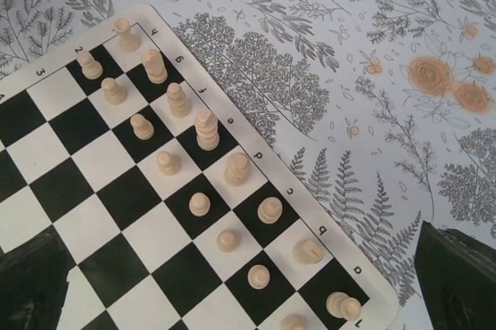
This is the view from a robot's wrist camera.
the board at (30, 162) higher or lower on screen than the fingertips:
higher
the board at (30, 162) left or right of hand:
left
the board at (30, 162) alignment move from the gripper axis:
17.2 cm to the left; 8.7 cm down
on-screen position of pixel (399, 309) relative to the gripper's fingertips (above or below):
below
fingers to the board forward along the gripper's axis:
17.9 cm
